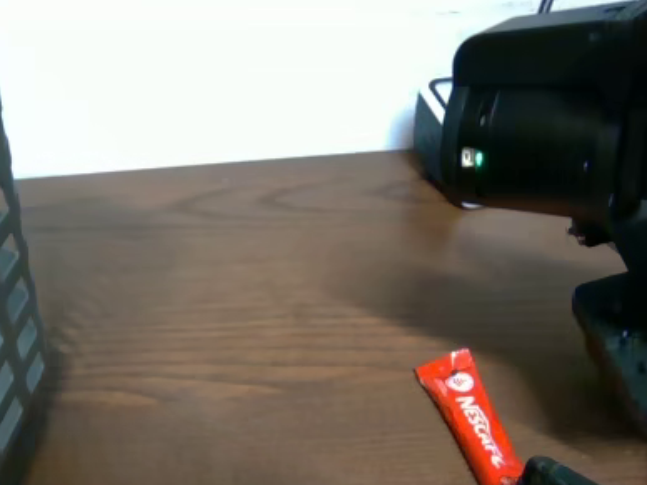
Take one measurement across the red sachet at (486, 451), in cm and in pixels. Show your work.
Real size ~ 2.4 cm
Edges: (467, 461), (508, 440)
Size in pixels = sqrt((508 - 467)**2 + (461 - 440)**2) = 46 px
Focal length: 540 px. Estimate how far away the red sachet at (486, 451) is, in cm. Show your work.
Distance from the camera = focal length * real size / size in pixels = 540 * 2.4 / 46 = 28.2 cm
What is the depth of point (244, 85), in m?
0.55
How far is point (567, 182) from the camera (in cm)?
18.4
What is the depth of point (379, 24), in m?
0.53
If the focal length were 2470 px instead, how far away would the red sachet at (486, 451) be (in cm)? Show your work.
Distance from the camera = focal length * real size / size in pixels = 2470 * 2.4 / 46 = 128.9 cm
